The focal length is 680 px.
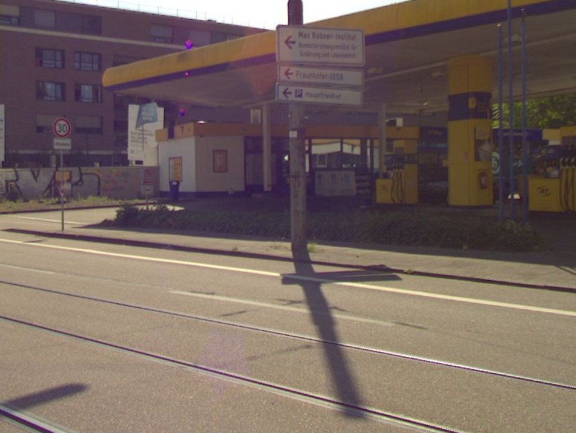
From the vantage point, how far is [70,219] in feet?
84.4

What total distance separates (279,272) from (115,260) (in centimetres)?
348

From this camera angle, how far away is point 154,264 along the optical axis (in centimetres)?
1214

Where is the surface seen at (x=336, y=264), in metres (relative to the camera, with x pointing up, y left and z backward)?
(-0.80, -0.81, -12.36)

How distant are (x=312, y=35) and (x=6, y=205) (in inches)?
884

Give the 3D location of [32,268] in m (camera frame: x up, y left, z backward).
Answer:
(-0.89, 4.33, -11.05)

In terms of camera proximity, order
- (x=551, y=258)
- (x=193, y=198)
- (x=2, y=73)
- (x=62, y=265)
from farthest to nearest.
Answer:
(x=2, y=73), (x=193, y=198), (x=551, y=258), (x=62, y=265)

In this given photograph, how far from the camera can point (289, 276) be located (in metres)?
10.7

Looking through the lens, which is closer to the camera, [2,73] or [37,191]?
[37,191]

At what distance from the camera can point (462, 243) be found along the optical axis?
1404cm

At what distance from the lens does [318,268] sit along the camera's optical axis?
1202 cm

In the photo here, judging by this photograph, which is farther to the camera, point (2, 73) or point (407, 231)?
point (2, 73)

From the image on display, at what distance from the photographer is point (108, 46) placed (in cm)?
6179

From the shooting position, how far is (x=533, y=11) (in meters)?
15.5

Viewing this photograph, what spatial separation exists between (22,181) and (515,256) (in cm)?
2958

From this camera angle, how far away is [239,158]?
3269cm

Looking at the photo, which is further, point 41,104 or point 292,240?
point 41,104

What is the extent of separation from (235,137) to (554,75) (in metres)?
13.5

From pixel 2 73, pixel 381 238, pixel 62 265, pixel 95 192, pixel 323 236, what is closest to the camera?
pixel 62 265

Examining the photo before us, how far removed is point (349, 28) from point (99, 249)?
285 inches

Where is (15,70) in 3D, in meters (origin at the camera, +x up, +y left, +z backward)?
(12.39, 23.66, -55.64)

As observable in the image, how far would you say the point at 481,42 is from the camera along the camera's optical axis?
758 inches

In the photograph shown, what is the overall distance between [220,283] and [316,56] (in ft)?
19.6
